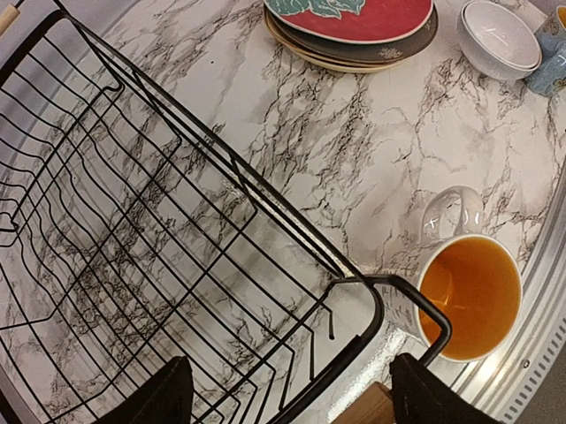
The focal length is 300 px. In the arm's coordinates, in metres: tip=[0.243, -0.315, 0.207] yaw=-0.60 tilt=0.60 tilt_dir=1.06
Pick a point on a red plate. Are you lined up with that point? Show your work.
Red plate: at (347, 21)
Where the gripper would land if lowered straight down: (305, 308)
Offset right in the image ≈ 0.060 m
Offset up in the image ≈ 0.306 m
Image right, in the arm's axes = (cos(yaw), sin(yaw)) = (cos(-0.60), sin(-0.60)) = (0.825, -0.565)
Image up, in the arm's axes = (-sin(yaw), cos(yaw)) = (0.565, 0.825)
Move = offset right * image right + offset up * image up = 0.060 * (0.825, -0.565) + 0.306 * (0.565, 0.825) = (0.222, 0.219) m
New position = tip + move = (0.243, -0.315) + (0.222, 0.219) = (0.465, -0.096) m
Length of the move = sqrt(0.222^2 + 0.219^2) = 0.312 m
Lined up (within 0.02 m)? 0.312 >= 0.02, so no
